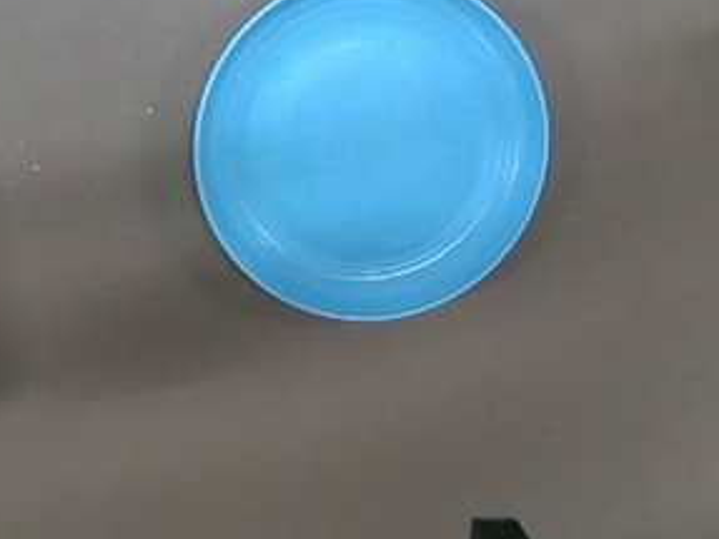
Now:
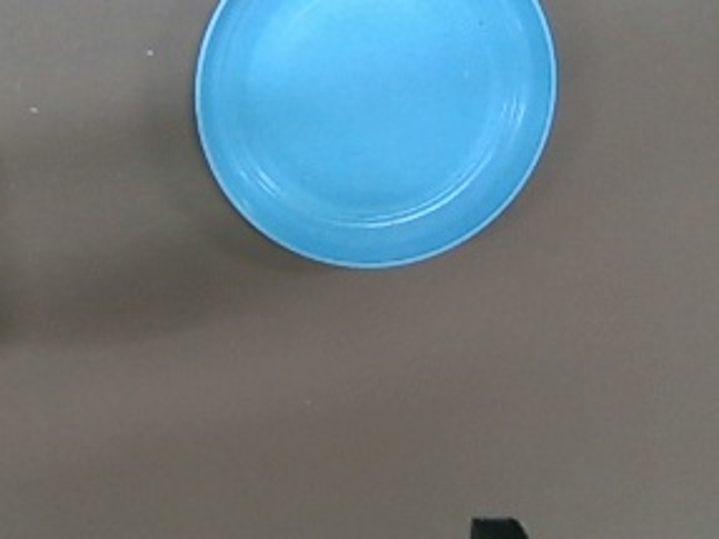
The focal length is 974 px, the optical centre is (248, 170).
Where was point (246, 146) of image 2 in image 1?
[245, 202]
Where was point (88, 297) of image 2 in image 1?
[90, 351]
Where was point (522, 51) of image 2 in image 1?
[515, 106]
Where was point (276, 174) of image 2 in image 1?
[275, 228]
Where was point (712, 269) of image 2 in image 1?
[710, 319]
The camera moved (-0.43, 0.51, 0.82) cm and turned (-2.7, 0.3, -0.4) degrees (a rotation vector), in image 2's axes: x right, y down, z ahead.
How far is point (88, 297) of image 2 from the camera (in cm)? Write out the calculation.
Match in image 1: (90, 351)
Lens distortion: small
Corrected for the turn = (90, 351) rotated by (2.7, -0.3, 0.4) degrees = (85, 303)
Parallax in y = 303 − 297 = 6 px, too small to triangulate
Estimated depth ≈ 57.3 cm
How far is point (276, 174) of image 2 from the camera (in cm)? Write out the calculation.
Match in image 1: (275, 228)
Lens distortion: small
Corrected for the turn = (275, 228) rotated by (2.7, -0.3, 0.4) degrees = (270, 182)
Parallax in y = 182 − 174 = 8 px, too small to triangulate
Estimated depth ≈ 55.3 cm
